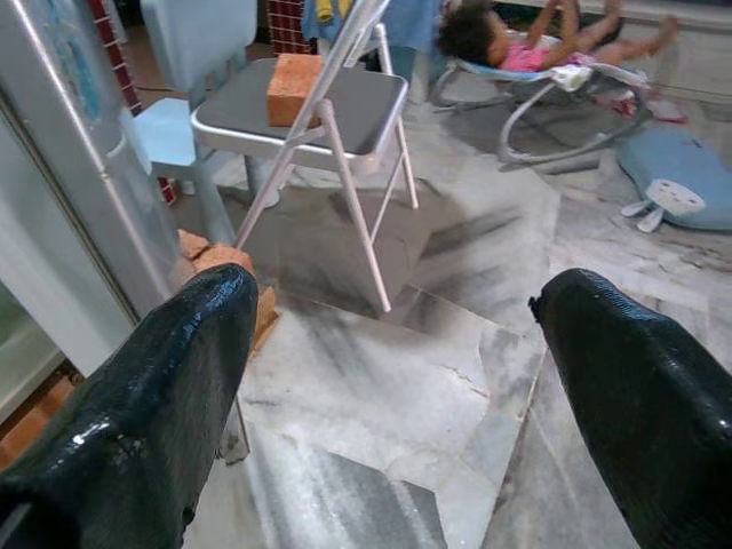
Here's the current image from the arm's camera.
Prompt: How far away from the viewer does the spot at pixel 541,419 sit? Use m. Tell me briefly.
Response: Somewhere near 0.915 m.

Prompt: How far from the camera would you say the spot at pixel 405,174 is? Use m. Tell me briefly.
Response: Looks like 1.318 m.

Prompt: What is the depth value of the spot at pixel 383,85? Use m. Tell me briefly.
Response: The spot at pixel 383,85 sits about 1.049 m away.

Prompt: Quick one: depth of the spot at pixel 477,515? Use m. Tell me briefly.
Response: 0.798 m.

Prompt: Which one's further back, the spot at pixel 181,52 or the spot at pixel 349,376? Tell me briefly.
Response: The spot at pixel 349,376 is further.

Prompt: how far away is the spot at pixel 215,402 from the spot at pixel 181,52
Use m. Tell me briefly.
Response: They're about 0.931 m apart.

Prompt: Depth estimate for the spot at pixel 215,402, please. Use m. Tell me briefly.
Response: The camera is 0.081 m from the spot at pixel 215,402.

